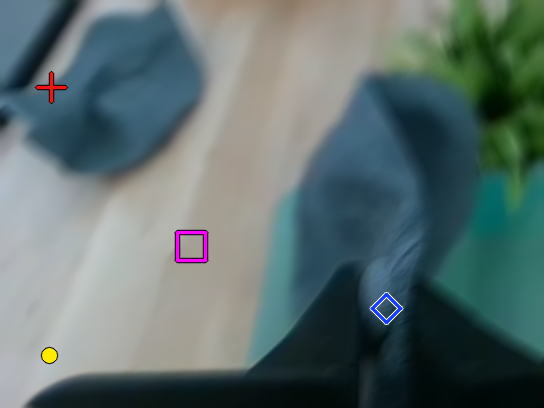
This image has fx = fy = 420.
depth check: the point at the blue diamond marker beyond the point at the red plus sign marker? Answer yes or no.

no

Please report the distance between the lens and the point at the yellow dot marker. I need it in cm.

37.1

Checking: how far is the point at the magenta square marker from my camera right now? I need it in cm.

36.8

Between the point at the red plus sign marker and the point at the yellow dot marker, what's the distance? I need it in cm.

32.1

